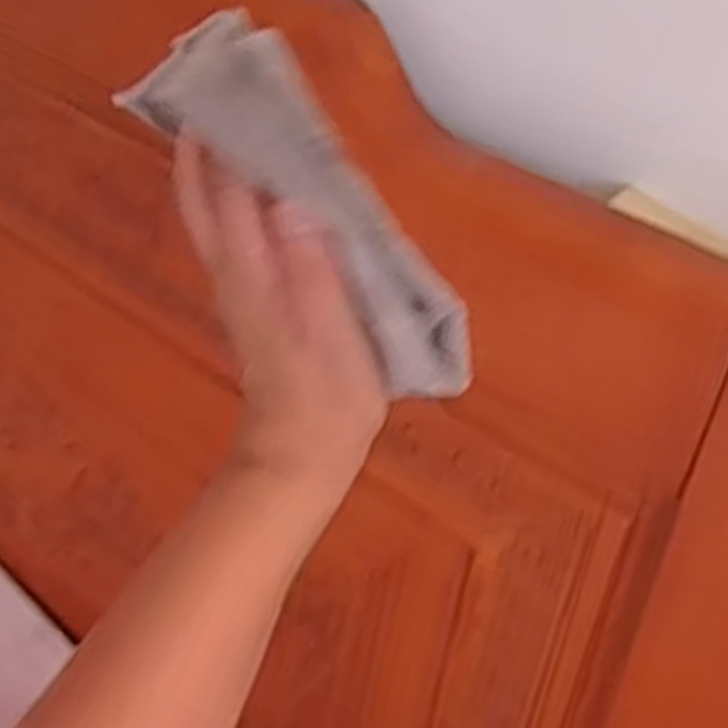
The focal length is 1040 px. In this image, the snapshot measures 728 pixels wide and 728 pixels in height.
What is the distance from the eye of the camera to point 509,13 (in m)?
1.03

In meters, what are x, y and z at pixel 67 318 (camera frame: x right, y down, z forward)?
(-0.235, -0.037, 0.818)

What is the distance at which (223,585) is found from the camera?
0.35 metres

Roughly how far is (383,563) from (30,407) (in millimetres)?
381

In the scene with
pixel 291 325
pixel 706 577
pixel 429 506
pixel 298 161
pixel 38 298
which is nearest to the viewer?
pixel 298 161

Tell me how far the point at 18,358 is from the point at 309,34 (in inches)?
17.87

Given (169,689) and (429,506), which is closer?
(169,689)

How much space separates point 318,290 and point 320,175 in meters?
0.04

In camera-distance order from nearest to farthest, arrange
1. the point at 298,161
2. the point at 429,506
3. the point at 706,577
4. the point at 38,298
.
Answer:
the point at 298,161 → the point at 706,577 → the point at 429,506 → the point at 38,298

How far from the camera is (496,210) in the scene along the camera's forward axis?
1.737 ft

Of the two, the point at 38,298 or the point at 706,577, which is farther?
the point at 38,298

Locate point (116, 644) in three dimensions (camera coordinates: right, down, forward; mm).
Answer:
(-78, 86, 341)

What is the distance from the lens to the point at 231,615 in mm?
349

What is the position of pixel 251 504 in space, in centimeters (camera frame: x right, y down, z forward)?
(-3.7, 4.4, 35.2)

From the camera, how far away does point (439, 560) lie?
25.20 inches

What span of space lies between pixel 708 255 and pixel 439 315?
20.9 cm

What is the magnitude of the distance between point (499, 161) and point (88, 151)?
0.33 metres

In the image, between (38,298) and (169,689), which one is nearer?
(169,689)

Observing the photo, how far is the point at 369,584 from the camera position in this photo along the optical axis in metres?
0.69

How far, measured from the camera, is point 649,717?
588 mm

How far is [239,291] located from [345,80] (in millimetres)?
235

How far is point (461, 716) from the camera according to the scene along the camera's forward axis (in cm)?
69.4

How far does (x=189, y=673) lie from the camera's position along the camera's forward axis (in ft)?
1.12
